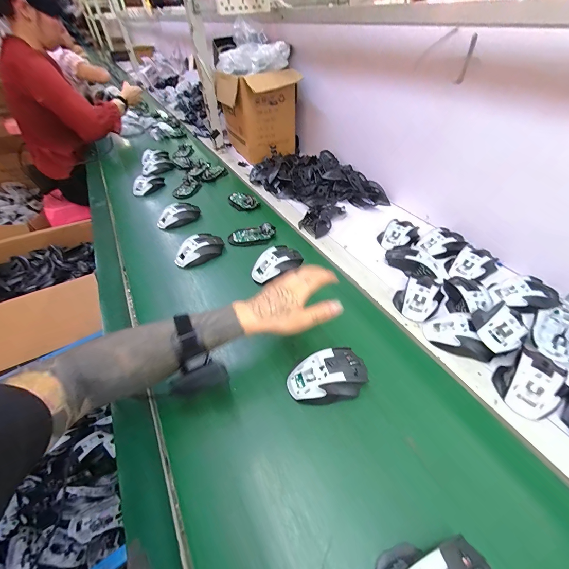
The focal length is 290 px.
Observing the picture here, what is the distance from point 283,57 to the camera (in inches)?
34.28

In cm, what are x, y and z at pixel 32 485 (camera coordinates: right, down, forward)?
(-63.8, 51.0, 73.1)

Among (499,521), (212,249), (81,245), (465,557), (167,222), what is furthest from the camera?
(81,245)

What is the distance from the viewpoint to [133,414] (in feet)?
1.374

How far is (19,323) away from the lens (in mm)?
802

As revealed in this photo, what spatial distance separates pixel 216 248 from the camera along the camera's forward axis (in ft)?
2.169

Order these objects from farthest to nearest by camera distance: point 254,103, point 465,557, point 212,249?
point 254,103 → point 212,249 → point 465,557

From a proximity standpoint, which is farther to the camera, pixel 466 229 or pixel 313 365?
pixel 466 229

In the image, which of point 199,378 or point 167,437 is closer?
point 199,378

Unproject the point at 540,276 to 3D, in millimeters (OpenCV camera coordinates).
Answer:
(505, -17, 568)

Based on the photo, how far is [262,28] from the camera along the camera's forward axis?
0.962 m

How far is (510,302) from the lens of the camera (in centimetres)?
51.1

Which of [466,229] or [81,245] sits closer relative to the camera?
[466,229]

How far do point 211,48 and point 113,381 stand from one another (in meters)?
1.161

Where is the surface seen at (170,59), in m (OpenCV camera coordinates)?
(-0.877, -1.721, 2.211)

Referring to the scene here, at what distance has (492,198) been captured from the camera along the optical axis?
610mm

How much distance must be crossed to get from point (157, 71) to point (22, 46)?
1.758 meters

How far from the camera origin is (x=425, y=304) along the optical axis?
506mm

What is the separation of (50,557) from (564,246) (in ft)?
4.087

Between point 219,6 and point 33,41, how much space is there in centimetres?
109.8

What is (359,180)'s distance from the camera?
84.2 centimetres

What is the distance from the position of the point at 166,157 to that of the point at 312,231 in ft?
2.391

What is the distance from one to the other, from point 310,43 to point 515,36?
637mm
